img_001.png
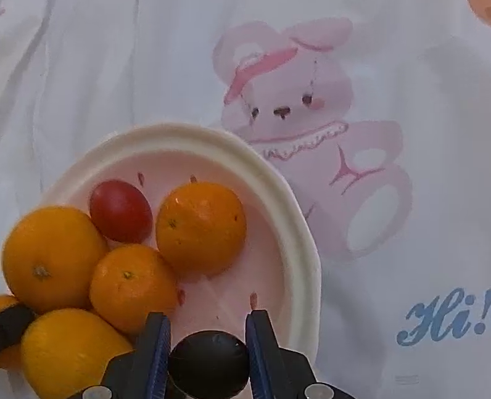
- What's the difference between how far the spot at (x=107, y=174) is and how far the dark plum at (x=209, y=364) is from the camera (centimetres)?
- About 10.9 cm
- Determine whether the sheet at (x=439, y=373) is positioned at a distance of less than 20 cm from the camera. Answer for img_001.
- Yes
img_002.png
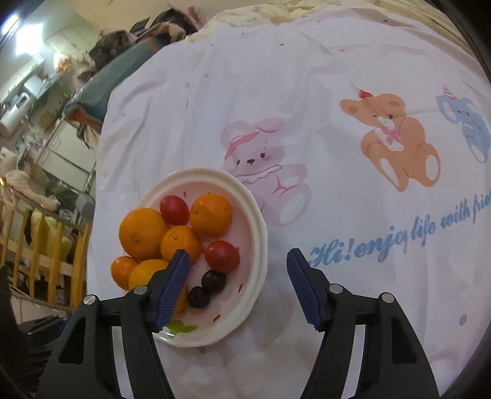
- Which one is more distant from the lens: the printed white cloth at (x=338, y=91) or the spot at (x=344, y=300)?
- The printed white cloth at (x=338, y=91)
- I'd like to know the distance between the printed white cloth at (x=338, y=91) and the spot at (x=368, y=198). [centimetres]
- About 15.0 cm
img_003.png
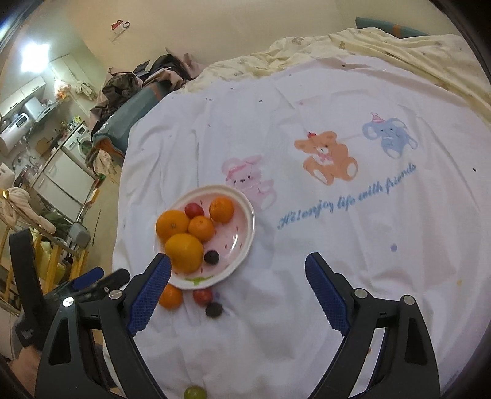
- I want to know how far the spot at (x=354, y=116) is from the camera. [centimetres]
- About 33.6 cm
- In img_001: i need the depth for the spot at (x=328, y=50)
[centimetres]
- About 19.6 cm
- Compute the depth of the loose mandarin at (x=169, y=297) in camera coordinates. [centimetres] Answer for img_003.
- About 24.9 cm
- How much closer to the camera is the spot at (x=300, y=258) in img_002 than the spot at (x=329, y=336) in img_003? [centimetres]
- 6.1 cm
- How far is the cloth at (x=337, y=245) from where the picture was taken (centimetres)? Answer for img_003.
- About 22.5 cm
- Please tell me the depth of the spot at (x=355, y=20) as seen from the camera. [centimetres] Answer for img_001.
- About 19.5 cm
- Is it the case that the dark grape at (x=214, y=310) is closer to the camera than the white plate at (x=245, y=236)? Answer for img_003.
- Yes
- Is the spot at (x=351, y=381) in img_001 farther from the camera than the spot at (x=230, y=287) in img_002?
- No
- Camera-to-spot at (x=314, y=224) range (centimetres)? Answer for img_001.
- About 16.9 cm
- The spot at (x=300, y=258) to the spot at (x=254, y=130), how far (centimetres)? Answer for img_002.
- About 17.6 cm
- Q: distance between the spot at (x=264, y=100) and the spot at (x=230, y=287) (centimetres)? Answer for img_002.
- About 23.9 cm
